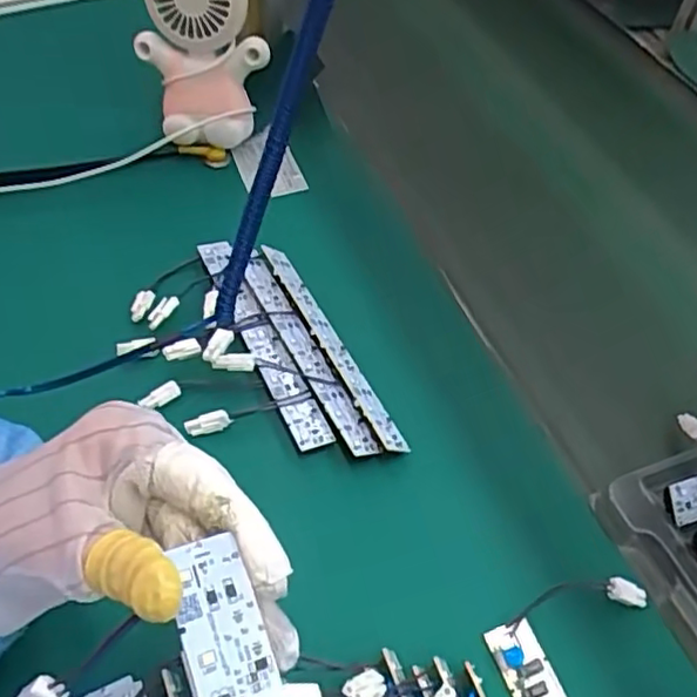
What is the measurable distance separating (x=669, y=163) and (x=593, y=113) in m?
0.125

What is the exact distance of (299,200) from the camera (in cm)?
64.0

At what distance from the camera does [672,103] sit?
778mm

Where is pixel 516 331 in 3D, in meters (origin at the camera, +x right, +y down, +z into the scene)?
(0.179, -0.018, 0.766)

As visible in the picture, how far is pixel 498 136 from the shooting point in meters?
0.636

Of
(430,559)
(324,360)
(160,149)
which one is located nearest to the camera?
(430,559)

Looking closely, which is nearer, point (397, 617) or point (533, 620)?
point (533, 620)

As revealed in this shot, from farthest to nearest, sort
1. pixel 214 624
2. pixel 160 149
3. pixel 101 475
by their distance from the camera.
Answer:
pixel 160 149 > pixel 101 475 > pixel 214 624

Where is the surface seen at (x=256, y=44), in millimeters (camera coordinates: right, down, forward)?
(-76, -251, 594)

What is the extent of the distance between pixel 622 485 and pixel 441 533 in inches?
4.45

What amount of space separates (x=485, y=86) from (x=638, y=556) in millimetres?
380

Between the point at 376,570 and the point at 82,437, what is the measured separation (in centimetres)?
23.2

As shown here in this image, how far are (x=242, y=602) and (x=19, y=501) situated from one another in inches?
3.36

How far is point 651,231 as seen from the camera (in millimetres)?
751

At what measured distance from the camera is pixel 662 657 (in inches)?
14.74

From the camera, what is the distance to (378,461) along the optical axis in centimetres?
44.6

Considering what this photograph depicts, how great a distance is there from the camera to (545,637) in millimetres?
376

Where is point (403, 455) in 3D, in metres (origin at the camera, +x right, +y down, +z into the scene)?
(0.034, 0.067, 0.446)

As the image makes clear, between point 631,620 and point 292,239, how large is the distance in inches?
16.93

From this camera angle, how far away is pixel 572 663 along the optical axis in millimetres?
373

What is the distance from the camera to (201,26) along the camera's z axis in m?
0.588

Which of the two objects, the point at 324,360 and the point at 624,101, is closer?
the point at 324,360
